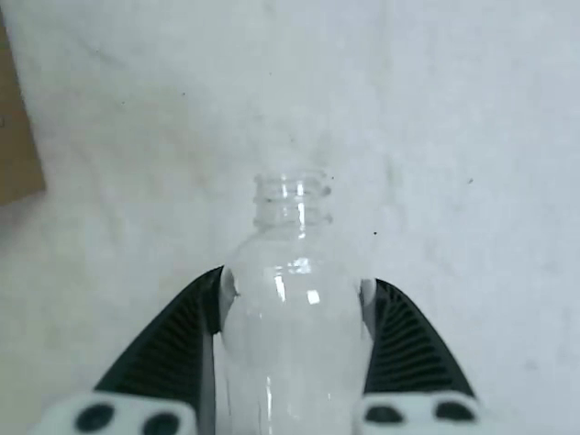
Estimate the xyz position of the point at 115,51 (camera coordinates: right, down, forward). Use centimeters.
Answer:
(-7.7, -7.3, 18.5)

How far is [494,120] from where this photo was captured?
0.600ft

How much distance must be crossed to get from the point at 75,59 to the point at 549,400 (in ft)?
0.98

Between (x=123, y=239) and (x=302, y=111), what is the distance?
0.11m

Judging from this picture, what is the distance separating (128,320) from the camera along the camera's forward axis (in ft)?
0.75

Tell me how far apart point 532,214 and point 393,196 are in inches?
2.61

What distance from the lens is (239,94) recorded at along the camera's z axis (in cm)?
18.6

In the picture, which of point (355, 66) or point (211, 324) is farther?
point (355, 66)

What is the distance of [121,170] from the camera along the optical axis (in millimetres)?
202

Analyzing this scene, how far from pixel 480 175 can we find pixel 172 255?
156 mm

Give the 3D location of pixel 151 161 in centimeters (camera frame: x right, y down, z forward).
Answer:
(-6.6, -2.7, 20.0)

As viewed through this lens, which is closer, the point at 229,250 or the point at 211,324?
the point at 211,324

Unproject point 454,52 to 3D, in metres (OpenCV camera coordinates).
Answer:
(0.070, -0.070, 0.175)

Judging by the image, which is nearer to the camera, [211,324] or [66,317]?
[211,324]

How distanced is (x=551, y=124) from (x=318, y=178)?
4.14 inches

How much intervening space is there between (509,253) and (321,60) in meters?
0.13

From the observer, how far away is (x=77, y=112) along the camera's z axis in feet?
0.64

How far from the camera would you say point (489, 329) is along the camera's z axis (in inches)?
8.51

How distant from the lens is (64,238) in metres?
0.22

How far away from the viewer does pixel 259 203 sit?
0.658ft

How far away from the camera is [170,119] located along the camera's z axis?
0.19 metres
